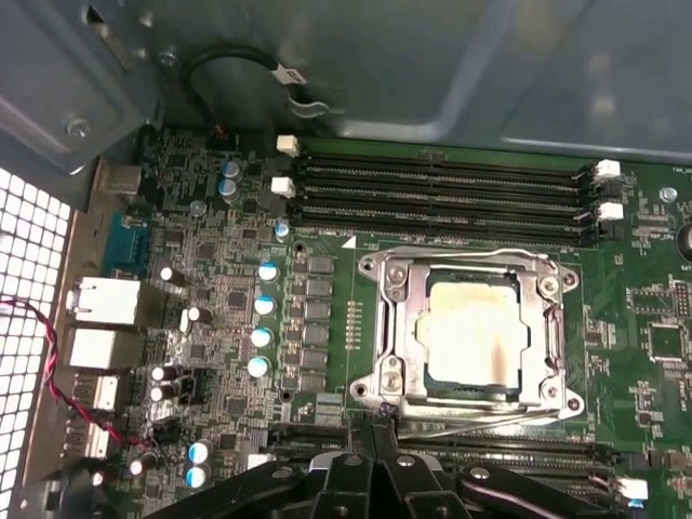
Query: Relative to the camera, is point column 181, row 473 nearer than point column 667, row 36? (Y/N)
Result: N
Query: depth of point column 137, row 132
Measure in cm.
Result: 20.7 centimeters
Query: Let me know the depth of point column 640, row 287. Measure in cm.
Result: 20.2 centimeters
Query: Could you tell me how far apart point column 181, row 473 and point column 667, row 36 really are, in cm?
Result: 24.2 centimeters
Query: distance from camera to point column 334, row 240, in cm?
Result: 20.2 centimeters
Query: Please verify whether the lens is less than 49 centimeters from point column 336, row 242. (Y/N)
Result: Y
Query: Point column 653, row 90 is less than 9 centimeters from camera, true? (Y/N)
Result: N
